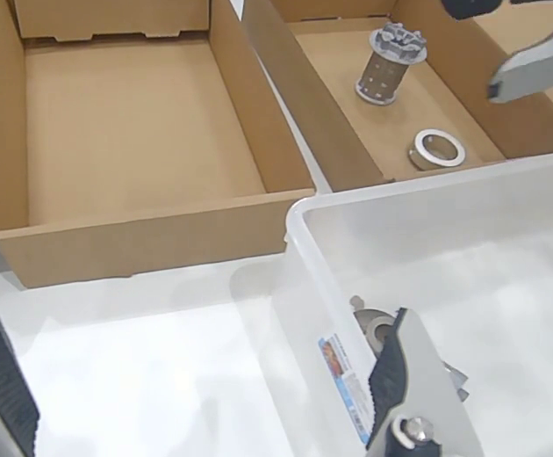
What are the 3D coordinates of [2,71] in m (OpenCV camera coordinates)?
(-0.227, -0.137, 0.329)

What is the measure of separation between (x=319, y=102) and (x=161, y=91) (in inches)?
6.05

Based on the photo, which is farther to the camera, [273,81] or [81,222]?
[273,81]

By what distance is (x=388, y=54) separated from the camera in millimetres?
454

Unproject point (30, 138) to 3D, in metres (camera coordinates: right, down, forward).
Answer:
(-0.219, -0.086, 0.354)

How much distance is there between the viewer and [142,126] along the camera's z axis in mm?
396

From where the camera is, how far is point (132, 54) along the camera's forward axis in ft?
1.493

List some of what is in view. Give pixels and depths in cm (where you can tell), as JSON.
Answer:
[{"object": "ribbed metal hub", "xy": [389, 61], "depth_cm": 45.4}, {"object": "steel ring", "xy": [436, 146]}]

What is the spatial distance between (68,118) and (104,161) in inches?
2.56

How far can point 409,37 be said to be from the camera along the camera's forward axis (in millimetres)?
468

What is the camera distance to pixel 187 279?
0.315 metres

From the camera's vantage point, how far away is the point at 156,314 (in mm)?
293

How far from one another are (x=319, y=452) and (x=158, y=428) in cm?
10.4

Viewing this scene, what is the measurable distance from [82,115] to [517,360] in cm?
41.9

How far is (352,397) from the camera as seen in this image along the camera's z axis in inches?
9.10

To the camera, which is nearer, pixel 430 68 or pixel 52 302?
pixel 52 302

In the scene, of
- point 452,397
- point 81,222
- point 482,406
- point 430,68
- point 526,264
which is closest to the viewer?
point 452,397

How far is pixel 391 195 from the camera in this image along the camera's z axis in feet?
0.965
